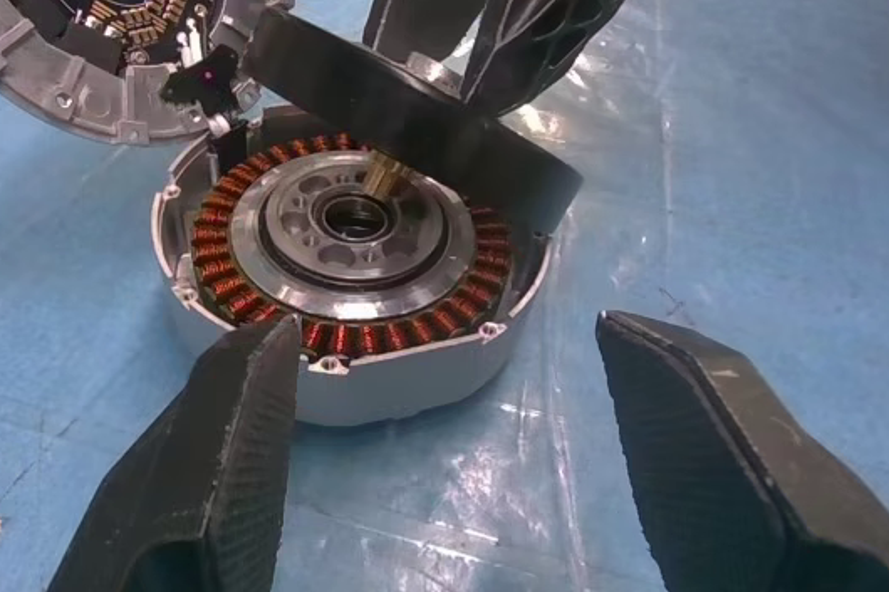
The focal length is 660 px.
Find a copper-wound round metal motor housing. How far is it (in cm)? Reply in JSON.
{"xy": [408, 289], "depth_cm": 13.9}
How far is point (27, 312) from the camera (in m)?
0.161
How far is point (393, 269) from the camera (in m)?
0.141
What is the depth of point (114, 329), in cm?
16.0
